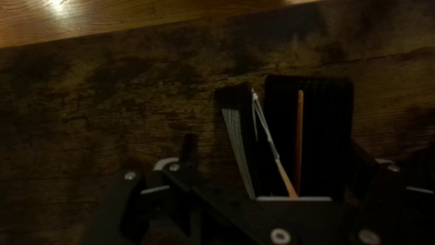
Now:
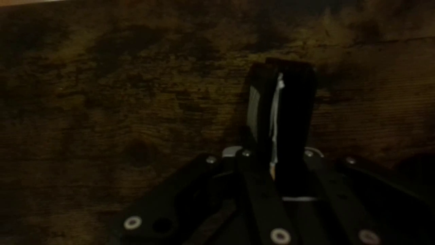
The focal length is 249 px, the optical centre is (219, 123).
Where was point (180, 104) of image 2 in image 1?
[169, 124]
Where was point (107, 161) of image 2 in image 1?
[106, 178]
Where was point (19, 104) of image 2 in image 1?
[29, 129]
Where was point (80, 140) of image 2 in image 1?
[82, 159]
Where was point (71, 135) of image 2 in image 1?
[74, 155]
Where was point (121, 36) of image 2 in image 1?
[115, 67]
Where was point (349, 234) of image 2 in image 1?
on the gripper
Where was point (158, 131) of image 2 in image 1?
[151, 149]
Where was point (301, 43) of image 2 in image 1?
[274, 65]
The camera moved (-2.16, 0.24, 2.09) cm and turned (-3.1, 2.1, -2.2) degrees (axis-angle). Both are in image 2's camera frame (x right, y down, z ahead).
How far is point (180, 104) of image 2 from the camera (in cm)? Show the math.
In image 1: (169, 124)
Lens distortion: small
Corrected for the turn = (169, 124) rotated by (3.1, -2.1, 2.2) degrees = (160, 108)
Shift in x = 160 - 180 = -20 px
Pixels from centre = 160 - 219 = -59 px
Depth = (focal length * move right - pixels from centre * move ahead) / shift = (249 * (-2.16) - (-59) * 2.09) / (-20) = (-537.84 - (-123.31)) / (-20) = -414.53 / (-20) = 20.7 cm
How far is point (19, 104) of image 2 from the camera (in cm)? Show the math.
In image 1: (29, 129)
Lens distortion: small
Corrected for the turn = (29, 129) rotated by (3.1, -2.1, 2.2) degrees = (14, 108)
Shift in x = 14 - 19 = -5 px, too small to triangulate
Depth by eye ≈ 21.7 cm
